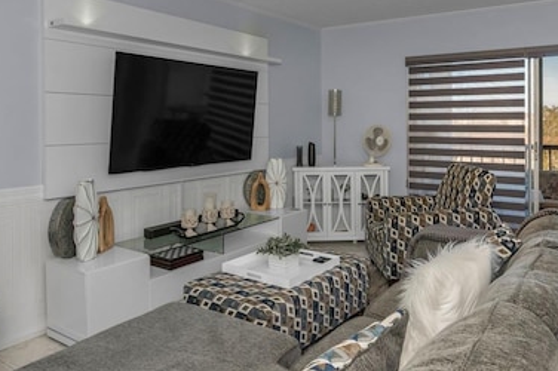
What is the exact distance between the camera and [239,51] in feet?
16.3

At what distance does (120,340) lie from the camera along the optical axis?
6.75 ft

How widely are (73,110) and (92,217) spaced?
733mm

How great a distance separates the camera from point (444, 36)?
553 cm

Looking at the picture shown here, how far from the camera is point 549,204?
6.34m

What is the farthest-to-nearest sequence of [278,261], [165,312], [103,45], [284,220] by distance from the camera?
[284,220] > [103,45] > [278,261] > [165,312]

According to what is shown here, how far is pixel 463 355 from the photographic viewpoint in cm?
97

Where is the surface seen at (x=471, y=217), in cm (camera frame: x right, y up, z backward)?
(149, -25, -411)

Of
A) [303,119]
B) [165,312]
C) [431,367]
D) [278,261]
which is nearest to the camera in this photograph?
[431,367]

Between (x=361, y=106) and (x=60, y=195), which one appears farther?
(x=361, y=106)

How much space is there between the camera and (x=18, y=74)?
3.40 meters

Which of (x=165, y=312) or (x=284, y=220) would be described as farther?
(x=284, y=220)

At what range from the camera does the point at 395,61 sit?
5898 mm

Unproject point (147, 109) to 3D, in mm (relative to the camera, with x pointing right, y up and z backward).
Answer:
(-935, 542, -3986)

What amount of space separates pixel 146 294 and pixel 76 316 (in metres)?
0.44

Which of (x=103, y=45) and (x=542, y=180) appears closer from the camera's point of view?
(x=103, y=45)

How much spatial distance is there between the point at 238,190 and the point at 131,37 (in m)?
1.77

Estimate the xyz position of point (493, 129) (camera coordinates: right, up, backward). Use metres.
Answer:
(2.14, 0.55, -5.32)

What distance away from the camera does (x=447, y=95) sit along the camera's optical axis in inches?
221

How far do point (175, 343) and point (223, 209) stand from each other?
240 centimetres

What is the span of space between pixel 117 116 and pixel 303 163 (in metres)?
2.55

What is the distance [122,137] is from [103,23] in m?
0.77

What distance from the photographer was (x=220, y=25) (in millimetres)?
4868
